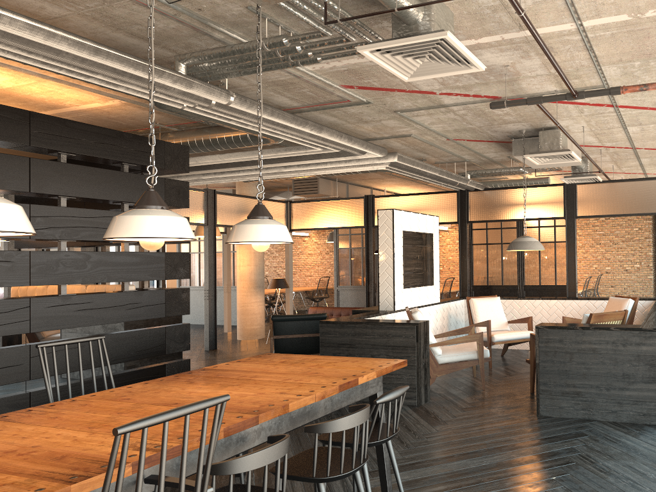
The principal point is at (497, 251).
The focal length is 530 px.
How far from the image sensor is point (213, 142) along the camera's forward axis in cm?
595

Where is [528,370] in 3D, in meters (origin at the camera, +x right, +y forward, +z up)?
(0.41, 6.90, -1.54)

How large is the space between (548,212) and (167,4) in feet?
21.6

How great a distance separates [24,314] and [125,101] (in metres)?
2.23

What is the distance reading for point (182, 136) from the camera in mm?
6082

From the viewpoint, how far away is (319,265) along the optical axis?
53.9 feet

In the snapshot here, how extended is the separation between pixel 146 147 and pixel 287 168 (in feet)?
6.38

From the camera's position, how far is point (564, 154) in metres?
6.53

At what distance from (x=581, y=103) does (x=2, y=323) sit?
5473mm

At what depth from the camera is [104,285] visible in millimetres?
5571

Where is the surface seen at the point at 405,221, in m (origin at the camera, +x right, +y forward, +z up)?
(-1.21, 7.01, 0.39)

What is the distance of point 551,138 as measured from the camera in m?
6.66

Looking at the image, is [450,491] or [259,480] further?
[259,480]

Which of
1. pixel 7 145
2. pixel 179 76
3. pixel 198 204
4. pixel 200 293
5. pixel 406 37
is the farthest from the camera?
pixel 200 293

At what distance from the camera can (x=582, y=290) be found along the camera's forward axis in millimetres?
12219

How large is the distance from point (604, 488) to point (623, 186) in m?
6.18

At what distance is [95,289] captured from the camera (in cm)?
559

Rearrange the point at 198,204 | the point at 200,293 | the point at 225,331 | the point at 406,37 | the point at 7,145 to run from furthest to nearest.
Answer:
the point at 200,293 > the point at 225,331 > the point at 198,204 > the point at 7,145 > the point at 406,37

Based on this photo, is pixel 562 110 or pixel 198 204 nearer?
pixel 562 110

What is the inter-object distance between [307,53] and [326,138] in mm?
1938

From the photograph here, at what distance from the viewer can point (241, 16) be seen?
141 inches

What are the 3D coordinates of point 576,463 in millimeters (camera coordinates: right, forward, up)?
(559, 3728, -1484)

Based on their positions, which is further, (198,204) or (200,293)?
(200,293)
